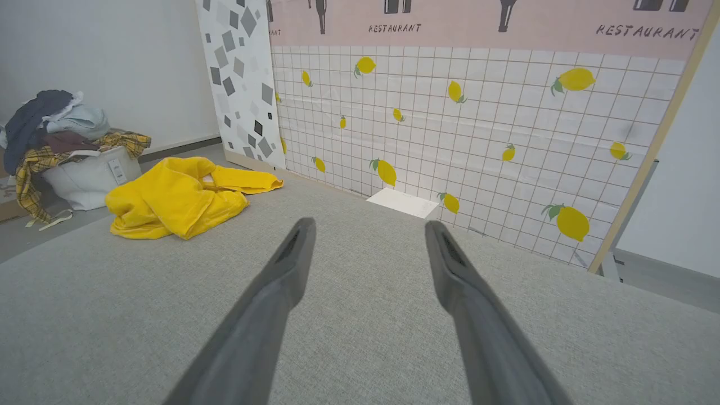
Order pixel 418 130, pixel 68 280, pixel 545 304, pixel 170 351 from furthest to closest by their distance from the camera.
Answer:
pixel 418 130
pixel 68 280
pixel 545 304
pixel 170 351

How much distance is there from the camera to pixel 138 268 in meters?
0.334

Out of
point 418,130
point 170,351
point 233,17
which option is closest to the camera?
point 170,351

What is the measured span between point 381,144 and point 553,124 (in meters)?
0.520

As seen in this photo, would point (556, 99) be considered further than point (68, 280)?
Yes

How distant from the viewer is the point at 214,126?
1960 mm

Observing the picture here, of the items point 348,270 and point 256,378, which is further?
point 348,270

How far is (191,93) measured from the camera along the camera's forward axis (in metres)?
1.768

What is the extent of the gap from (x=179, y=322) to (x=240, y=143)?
1.419m

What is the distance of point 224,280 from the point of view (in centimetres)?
31.1

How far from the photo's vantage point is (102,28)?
4.354 ft

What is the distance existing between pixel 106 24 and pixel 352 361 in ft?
6.525

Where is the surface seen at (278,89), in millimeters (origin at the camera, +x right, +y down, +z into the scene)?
(-356, -488, 1197)

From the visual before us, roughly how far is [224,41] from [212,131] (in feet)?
2.766

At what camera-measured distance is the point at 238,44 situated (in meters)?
1.226

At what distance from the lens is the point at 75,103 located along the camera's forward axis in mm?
1128

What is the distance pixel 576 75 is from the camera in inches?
24.82

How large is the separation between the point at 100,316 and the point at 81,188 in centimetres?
128.1

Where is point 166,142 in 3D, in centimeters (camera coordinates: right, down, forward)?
(-123.9, -38.1, 174.7)

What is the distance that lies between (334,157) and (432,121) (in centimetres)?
45.2

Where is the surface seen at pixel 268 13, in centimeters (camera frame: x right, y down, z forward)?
(-36.0, -73.9, 106.8)

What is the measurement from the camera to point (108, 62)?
1.393m
